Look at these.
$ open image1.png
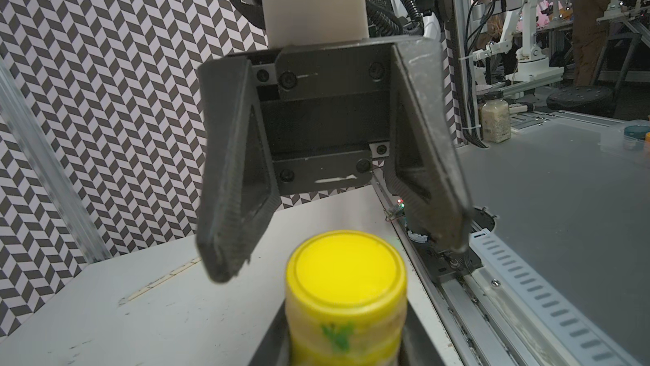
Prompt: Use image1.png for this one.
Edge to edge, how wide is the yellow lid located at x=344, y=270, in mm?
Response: 31 mm

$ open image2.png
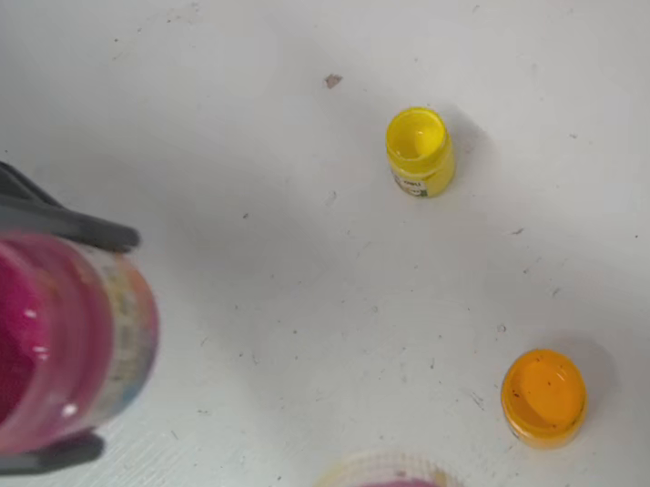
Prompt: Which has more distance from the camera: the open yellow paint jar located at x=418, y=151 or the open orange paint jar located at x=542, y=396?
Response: the open yellow paint jar

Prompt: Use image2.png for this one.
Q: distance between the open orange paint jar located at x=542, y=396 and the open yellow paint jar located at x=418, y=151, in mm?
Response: 125 mm

